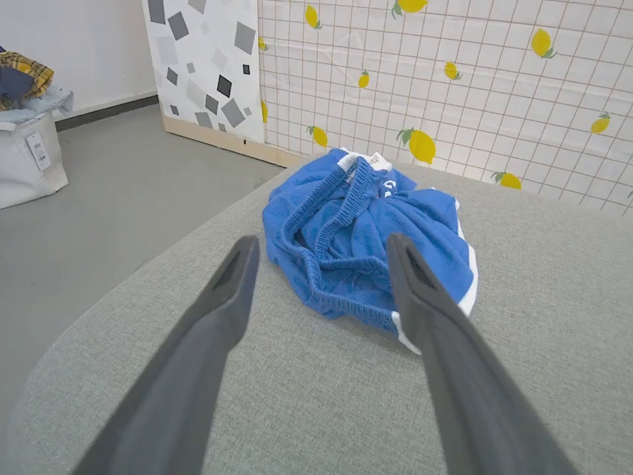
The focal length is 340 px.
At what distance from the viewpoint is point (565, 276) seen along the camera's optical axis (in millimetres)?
294

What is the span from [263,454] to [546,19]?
92.5 cm

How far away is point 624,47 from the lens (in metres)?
0.645

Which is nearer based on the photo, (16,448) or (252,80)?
(16,448)

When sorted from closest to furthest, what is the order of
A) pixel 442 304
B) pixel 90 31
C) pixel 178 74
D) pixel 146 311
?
pixel 442 304 → pixel 146 311 → pixel 178 74 → pixel 90 31

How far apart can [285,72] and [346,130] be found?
0.264 meters

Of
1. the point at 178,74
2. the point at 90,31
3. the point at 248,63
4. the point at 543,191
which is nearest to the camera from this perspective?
the point at 543,191

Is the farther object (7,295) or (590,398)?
(7,295)

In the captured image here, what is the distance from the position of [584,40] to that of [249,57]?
88.1 centimetres

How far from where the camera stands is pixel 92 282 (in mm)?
770

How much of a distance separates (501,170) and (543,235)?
24.52 inches

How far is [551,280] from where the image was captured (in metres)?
0.289

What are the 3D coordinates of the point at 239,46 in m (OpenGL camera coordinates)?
(-0.247, 0.618, -1.036)

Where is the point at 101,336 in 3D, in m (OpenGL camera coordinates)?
(-0.166, -0.077, -0.253)

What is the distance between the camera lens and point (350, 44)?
888 millimetres

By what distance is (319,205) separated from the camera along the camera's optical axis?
0.290 m

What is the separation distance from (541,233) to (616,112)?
0.617m

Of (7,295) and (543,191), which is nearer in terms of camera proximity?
(7,295)

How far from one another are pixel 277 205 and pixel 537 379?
0.232 meters

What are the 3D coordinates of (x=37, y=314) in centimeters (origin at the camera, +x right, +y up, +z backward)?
(-59.8, -16.6, -69.4)

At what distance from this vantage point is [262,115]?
1.148 m

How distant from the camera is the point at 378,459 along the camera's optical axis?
0.186m

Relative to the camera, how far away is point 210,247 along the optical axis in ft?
1.084
